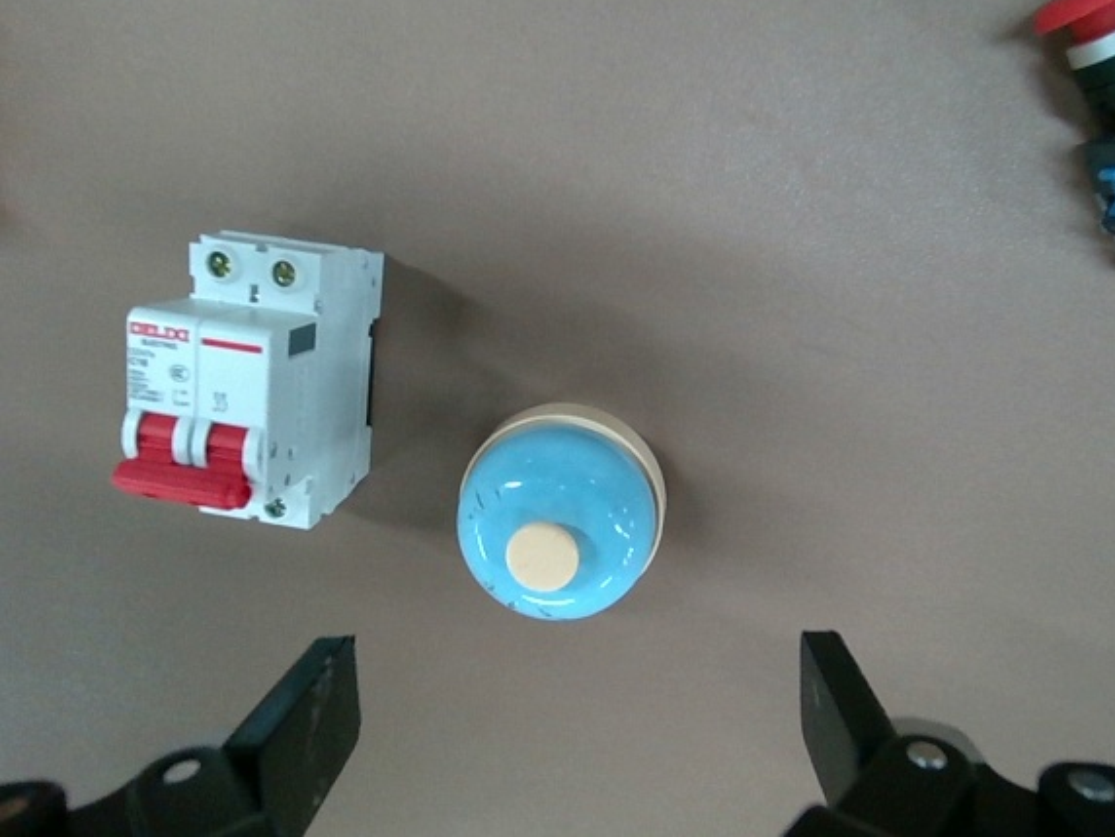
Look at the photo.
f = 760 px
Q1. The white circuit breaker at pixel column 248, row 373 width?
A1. 2.7 inches

